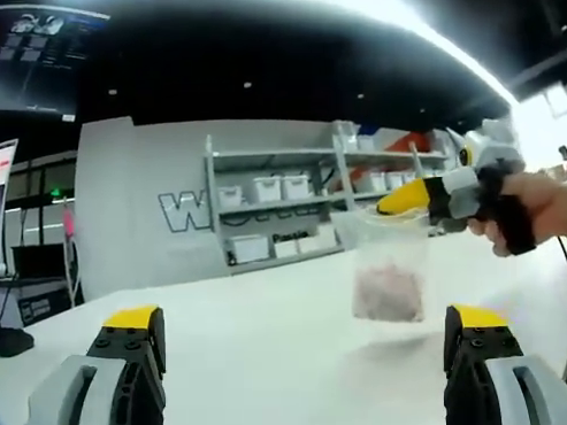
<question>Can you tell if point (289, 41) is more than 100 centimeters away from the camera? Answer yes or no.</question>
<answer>yes</answer>
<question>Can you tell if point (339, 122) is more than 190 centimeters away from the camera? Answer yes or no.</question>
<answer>yes</answer>
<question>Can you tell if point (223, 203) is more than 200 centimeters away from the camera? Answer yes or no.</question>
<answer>yes</answer>
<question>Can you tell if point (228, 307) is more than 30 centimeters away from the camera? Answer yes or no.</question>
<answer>yes</answer>
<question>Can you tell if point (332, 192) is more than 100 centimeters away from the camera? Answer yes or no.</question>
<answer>yes</answer>
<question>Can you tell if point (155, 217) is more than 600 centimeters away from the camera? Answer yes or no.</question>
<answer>no</answer>
